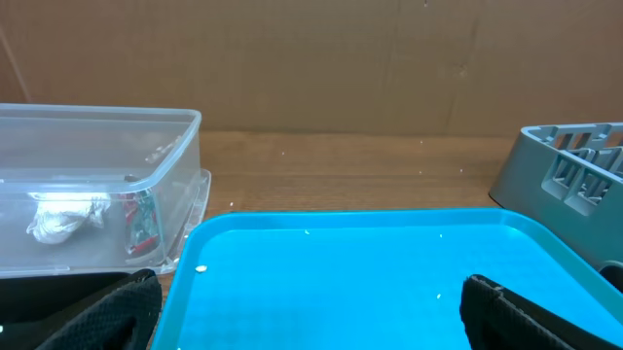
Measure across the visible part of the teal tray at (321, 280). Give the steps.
Actual span: about 40.9 cm
Opposite edges: (174, 280), (602, 278)
Apparent span = sqrt((602 - 174)^2 + (280 - 278)^2) = 428 px
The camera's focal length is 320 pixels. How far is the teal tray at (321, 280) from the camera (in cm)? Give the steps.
Distance = focal length * actual span / apparent span = 320 * 40.9 / 428 = 30.6 cm
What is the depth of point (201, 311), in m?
0.268
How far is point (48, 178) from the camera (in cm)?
42.5
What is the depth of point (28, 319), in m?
0.251
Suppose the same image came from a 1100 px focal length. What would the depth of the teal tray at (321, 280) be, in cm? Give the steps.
Distance = focal length * actual span / apparent span = 1100 * 40.9 / 428 = 105.1 cm
